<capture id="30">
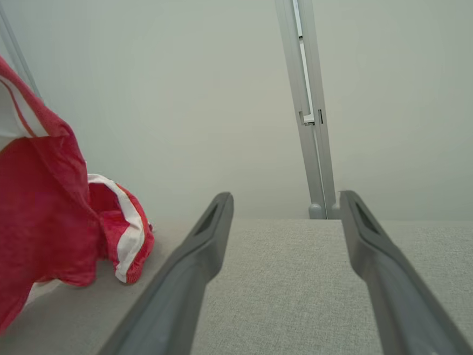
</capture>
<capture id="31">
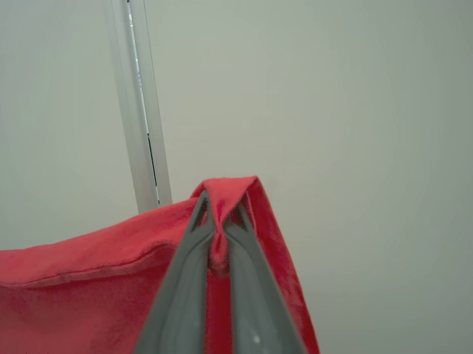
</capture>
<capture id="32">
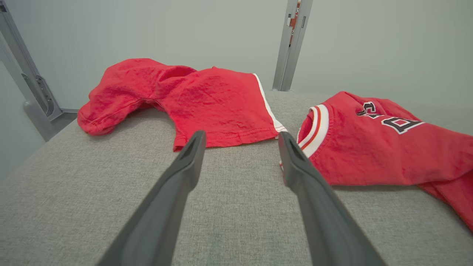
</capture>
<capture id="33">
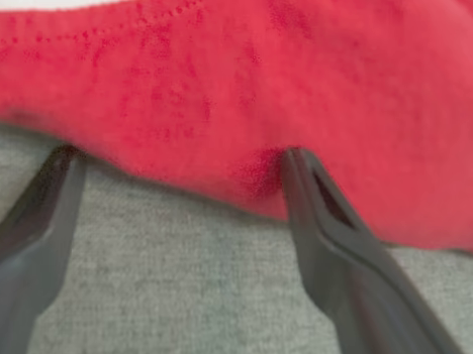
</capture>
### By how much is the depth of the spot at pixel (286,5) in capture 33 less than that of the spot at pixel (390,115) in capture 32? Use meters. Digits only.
0.140

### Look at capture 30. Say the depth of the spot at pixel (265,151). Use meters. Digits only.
0.744

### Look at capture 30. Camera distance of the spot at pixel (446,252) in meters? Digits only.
0.278

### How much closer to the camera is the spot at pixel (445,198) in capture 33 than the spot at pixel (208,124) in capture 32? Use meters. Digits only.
0.117

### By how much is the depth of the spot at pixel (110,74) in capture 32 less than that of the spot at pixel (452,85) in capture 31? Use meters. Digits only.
0.045

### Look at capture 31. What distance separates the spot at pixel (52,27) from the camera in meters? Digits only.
0.416

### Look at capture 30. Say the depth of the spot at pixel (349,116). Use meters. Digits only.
0.599

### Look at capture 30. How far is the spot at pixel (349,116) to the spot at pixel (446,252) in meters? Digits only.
0.397

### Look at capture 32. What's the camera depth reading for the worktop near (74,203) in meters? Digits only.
0.174

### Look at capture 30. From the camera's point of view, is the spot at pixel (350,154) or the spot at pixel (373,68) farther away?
spot at pixel (350,154)

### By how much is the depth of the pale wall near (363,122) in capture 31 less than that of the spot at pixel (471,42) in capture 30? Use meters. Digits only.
0.085

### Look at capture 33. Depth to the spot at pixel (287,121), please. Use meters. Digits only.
0.105

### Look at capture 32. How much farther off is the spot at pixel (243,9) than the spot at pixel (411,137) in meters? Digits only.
0.364

